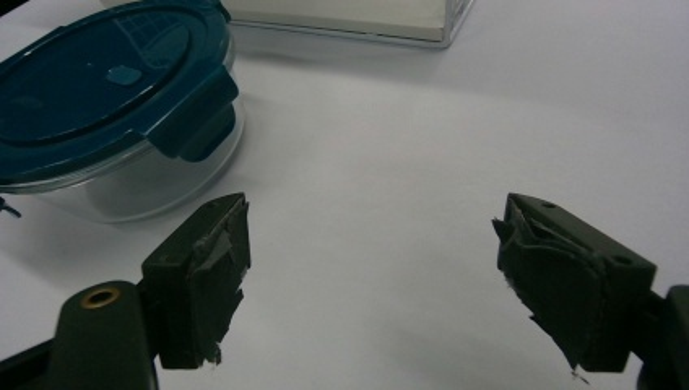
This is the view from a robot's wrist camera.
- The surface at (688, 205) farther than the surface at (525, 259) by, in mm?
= 79
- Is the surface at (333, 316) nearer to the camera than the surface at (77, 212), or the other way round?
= surface at (333, 316)
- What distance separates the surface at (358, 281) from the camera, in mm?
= 166
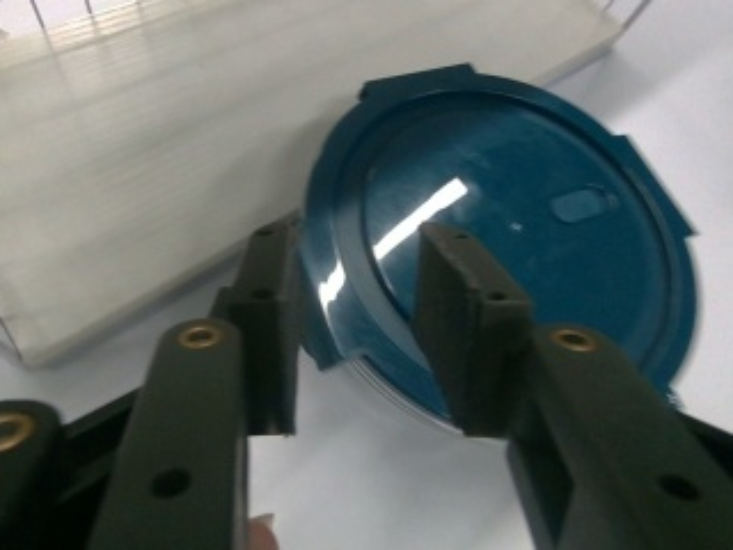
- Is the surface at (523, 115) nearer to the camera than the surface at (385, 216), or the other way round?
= surface at (385, 216)
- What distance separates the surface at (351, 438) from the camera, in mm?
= 205
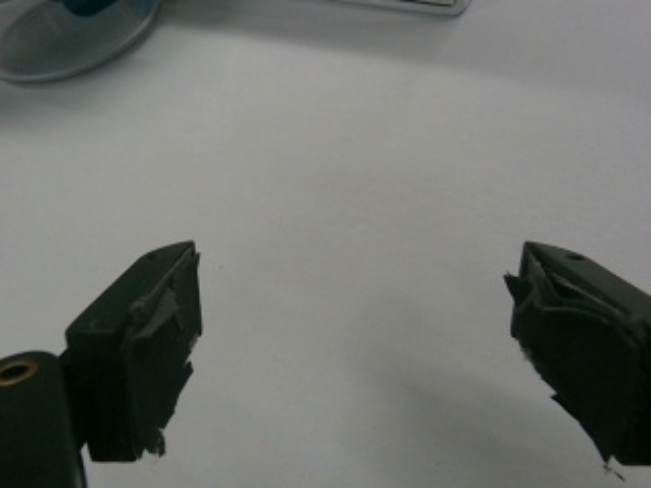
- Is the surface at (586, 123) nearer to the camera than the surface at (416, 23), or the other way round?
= surface at (586, 123)
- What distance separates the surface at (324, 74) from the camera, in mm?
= 228
